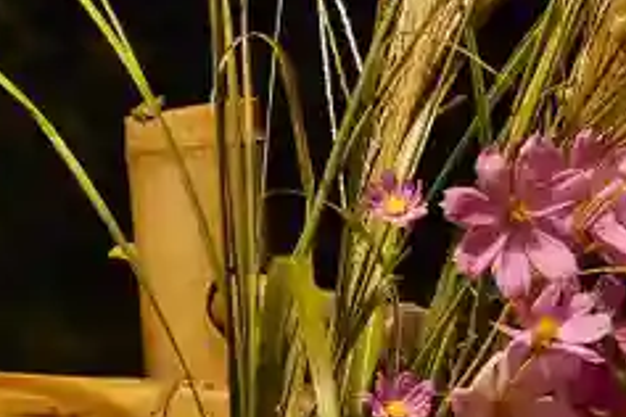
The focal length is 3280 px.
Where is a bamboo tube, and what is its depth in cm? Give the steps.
Location: (178, 241)
Edges: (170, 109), (180, 381)
Size in the image = sqrt((180 - 170)**2 + (381 - 109)**2) = 272 px
Actual size ~ 14.4 cm
Distance from the camera = focal length * actual size / size in the image = 3280 * 14.4 / 272 = 173.6 cm
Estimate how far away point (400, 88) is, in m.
1.481
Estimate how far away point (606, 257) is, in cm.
141.0
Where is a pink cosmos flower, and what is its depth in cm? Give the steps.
Location: (516, 217)
Edges: (511, 296), (526, 141)
Size in the image = sqrt((526 - 511)**2 + (296 - 141)**2) = 156 px
Actual size ~ 6.6 cm
Distance from the camera = focal length * actual size / size in the image = 3280 * 6.6 / 156 = 138.8 cm
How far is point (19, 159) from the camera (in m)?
2.166
